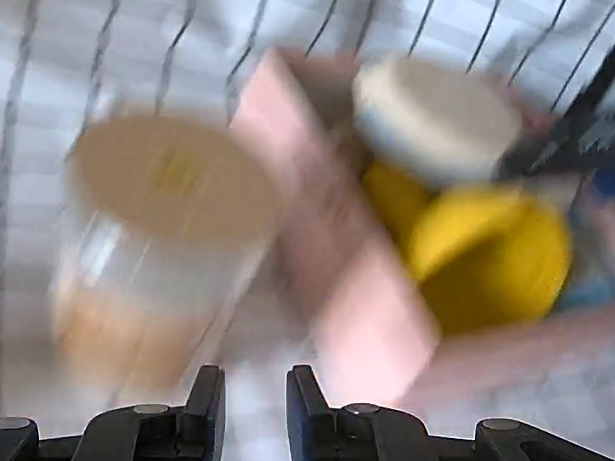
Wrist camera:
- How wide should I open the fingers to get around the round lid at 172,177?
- 7.0 cm
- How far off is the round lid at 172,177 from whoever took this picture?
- 20.2 cm
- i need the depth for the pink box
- 25.6 cm
